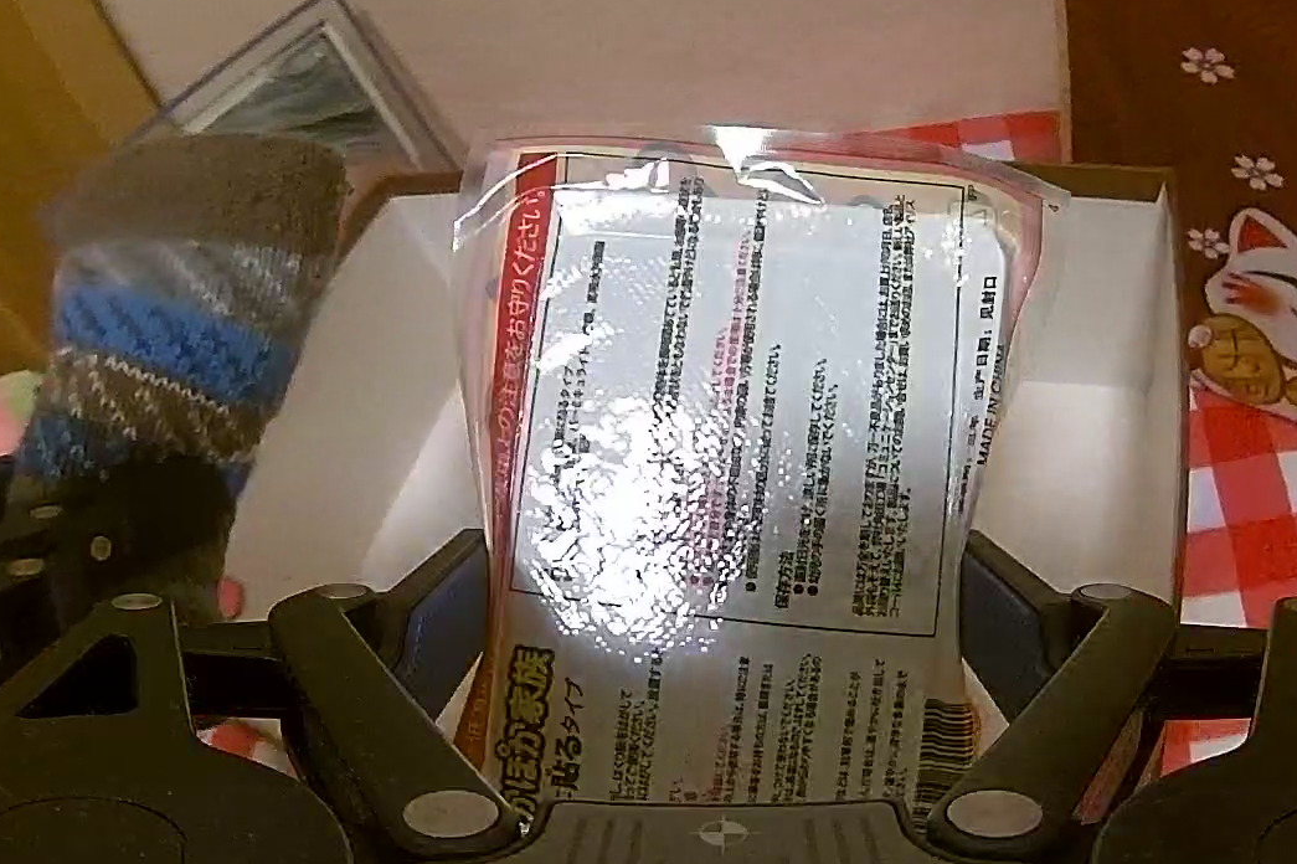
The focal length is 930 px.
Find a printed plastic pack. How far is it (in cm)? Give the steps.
Position in the image: (734, 364)
Edge pixels: (482, 472), (980, 468)
Size in the image = sqrt((980 - 482)^2 + (472 - 468)^2) = 498 px
Actual size ≈ 7.7 cm
Depth = focal length * actual size / size in the image = 930 * 7.7 / 498 = 14.4 cm
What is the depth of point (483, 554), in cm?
13.0
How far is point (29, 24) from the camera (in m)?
0.457
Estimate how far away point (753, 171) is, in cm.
15.3
